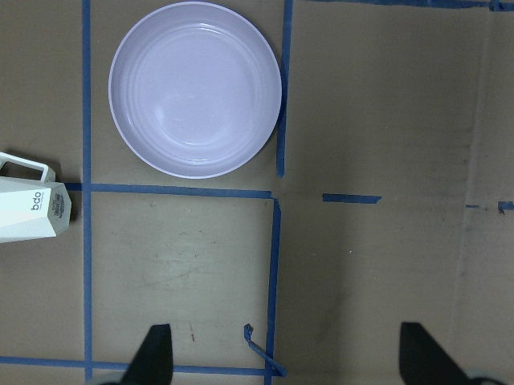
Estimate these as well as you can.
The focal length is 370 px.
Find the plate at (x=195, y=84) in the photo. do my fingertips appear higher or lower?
lower
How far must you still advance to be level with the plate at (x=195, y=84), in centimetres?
30.4
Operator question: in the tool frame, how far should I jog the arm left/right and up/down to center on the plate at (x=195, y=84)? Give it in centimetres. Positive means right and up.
(-8.9, 15.8)
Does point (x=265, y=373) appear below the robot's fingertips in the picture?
yes
